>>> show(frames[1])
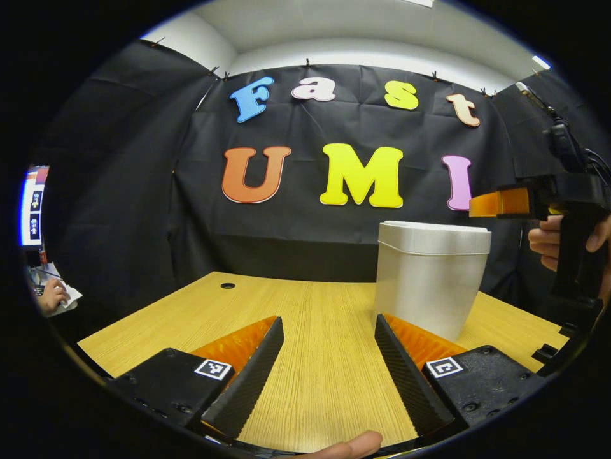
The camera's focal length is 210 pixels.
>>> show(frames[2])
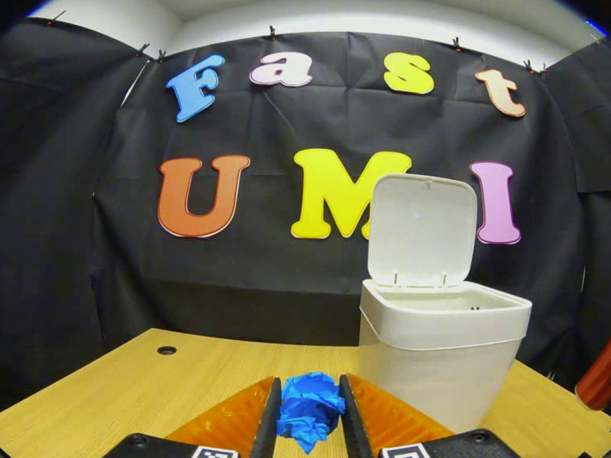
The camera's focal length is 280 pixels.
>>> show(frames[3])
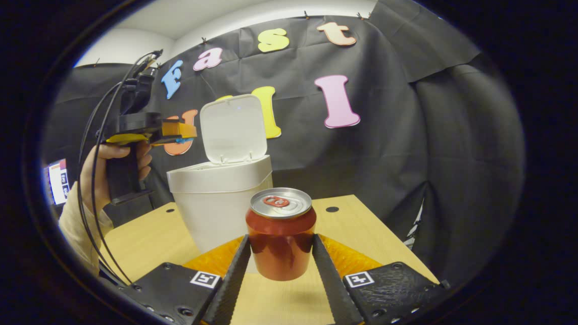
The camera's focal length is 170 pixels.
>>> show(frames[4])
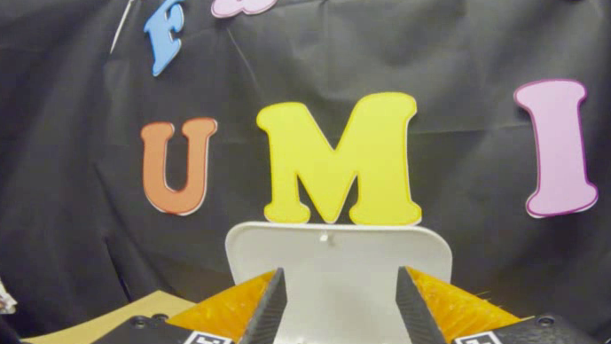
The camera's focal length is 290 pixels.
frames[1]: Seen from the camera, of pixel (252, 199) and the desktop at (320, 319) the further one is pixel (252, 199).
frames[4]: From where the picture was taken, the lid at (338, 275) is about 21.4 centimetres away.
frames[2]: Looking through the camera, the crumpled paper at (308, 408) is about 10.2 centimetres away.
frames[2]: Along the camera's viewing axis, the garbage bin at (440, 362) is 21.6 centimetres out.
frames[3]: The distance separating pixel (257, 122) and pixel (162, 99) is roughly 108.8 centimetres.
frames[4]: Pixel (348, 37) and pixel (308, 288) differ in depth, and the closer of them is pixel (308, 288).
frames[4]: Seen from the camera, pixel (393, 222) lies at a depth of 54.9 centimetres.
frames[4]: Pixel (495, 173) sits 44.9 centimetres from the camera.
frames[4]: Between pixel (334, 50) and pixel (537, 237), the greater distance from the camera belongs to pixel (334, 50).
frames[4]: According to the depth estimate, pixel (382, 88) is 54.6 centimetres from the camera.
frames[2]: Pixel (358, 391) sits 10.8 centimetres from the camera.
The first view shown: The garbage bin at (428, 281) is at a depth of 26.5 centimetres.
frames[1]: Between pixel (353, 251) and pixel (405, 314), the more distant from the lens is pixel (353, 251).
